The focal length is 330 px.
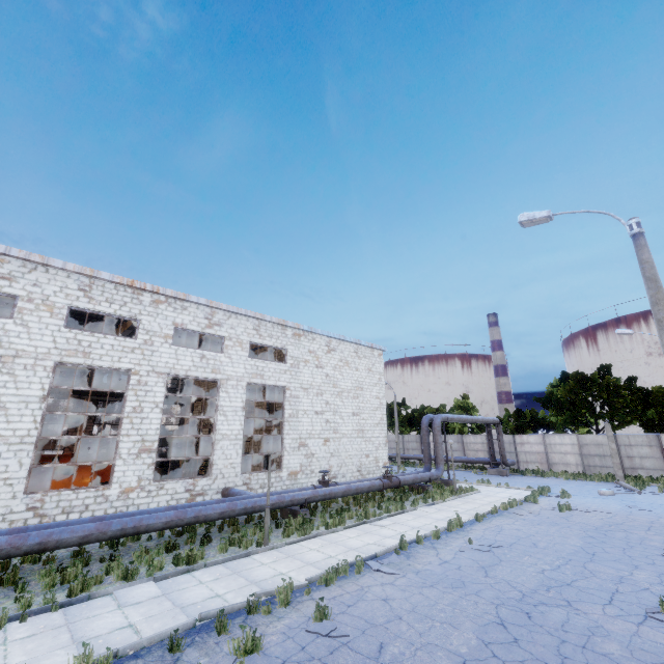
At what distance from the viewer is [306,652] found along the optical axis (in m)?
6.32

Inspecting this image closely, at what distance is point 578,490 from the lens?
2362 centimetres

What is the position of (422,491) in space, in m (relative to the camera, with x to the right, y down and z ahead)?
(6.23, 10.94, 22.80)

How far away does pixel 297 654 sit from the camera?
627cm

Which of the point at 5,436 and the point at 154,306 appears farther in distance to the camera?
the point at 154,306

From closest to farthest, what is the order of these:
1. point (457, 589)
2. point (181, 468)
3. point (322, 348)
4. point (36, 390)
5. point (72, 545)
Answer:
point (457, 589) < point (72, 545) < point (36, 390) < point (322, 348) < point (181, 468)

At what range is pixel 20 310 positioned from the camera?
13594 mm

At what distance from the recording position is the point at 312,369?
932 inches

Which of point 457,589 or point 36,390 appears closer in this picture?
point 457,589

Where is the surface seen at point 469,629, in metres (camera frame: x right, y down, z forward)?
(2.91, 6.29, 7.03)

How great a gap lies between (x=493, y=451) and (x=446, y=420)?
1085cm

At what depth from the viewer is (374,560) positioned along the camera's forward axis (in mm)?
10812

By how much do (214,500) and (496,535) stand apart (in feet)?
38.3

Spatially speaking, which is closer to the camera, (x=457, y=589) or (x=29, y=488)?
(x=457, y=589)

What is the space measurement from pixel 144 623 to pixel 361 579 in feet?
17.8

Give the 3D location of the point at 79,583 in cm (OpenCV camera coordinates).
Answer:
(-650, 647, 854)

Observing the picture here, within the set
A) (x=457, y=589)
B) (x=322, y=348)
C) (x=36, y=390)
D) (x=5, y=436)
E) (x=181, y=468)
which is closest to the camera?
(x=457, y=589)

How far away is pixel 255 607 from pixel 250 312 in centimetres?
1555

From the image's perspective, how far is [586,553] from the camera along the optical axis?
37.2ft

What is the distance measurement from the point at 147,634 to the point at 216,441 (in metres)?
11.3

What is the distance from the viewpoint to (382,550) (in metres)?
11.3

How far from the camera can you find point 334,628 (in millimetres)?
7023

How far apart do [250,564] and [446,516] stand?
34.0 feet
